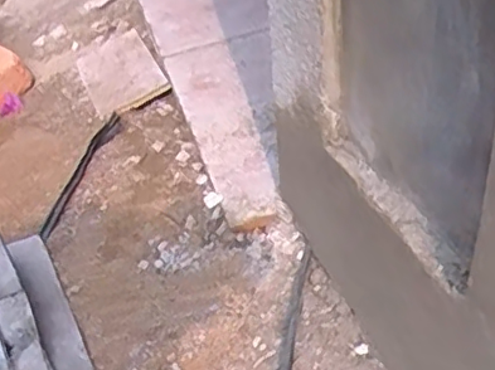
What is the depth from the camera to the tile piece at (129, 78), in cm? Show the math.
Opposite edges: (86, 92), (153, 55)
True size across the view ≈ 10.4 cm
Size in pixels = √((153 - 86)² + (92 - 55)²) = 77 px
Focal length ≈ 710 px
Distance = focal length × true size / size in pixels = 710 × 10.4 / 77 = 95.9 cm
